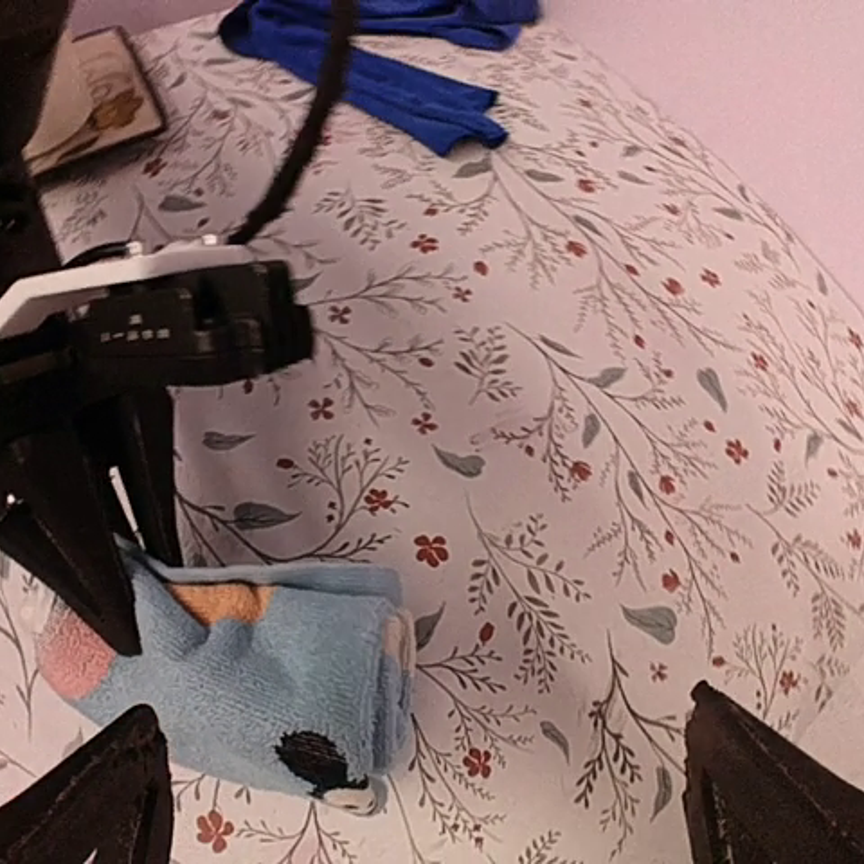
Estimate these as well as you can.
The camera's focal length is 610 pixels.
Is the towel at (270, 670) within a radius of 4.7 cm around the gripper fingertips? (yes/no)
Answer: No.
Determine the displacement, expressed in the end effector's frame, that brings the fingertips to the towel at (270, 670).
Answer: Left 4.2 cm, down 3.8 cm and forward 5.0 cm.
